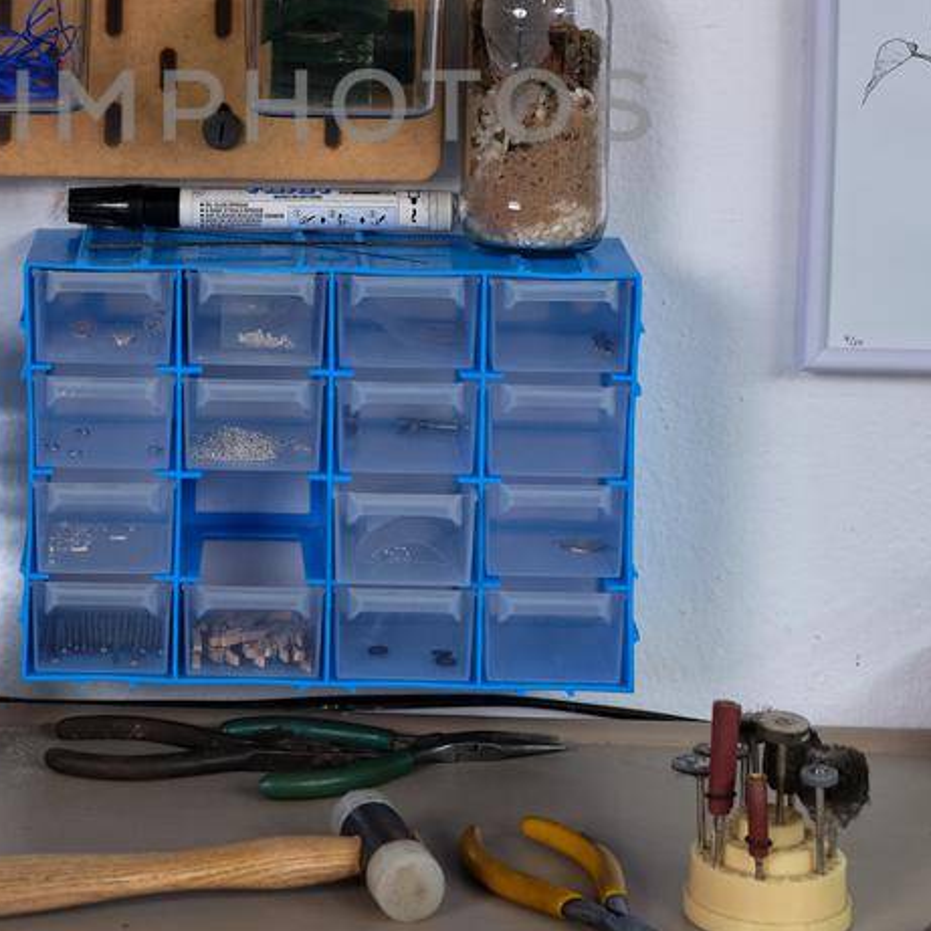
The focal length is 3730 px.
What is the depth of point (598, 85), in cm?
132.1
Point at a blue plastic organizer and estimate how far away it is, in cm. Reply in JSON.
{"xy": [328, 465], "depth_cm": 130.8}
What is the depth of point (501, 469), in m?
1.299
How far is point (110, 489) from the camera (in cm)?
131.4
